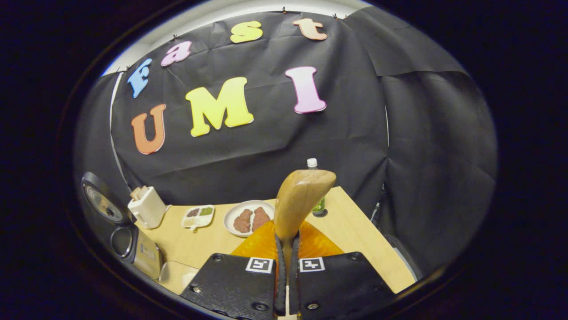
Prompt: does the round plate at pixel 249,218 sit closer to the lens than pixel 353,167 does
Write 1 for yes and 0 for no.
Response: 1

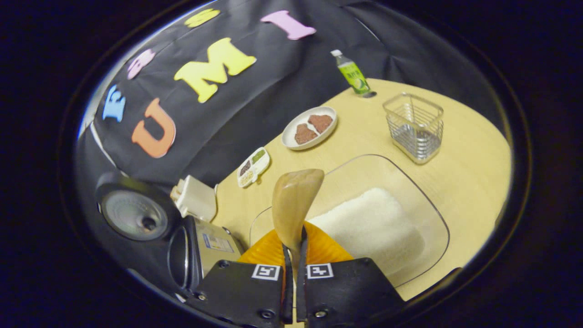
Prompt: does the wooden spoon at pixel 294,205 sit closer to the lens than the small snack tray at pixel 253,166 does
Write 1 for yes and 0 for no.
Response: 1

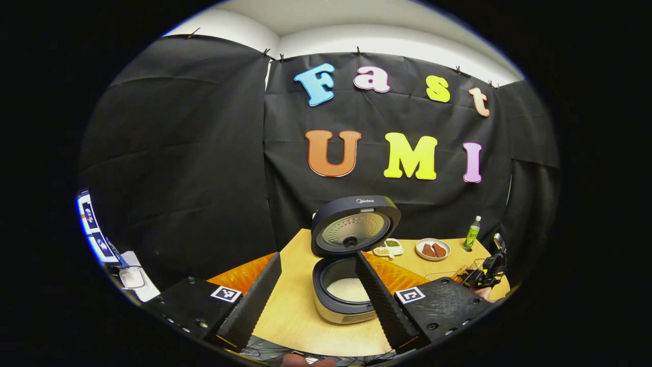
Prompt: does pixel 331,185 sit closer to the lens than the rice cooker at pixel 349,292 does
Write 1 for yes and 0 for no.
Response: 0

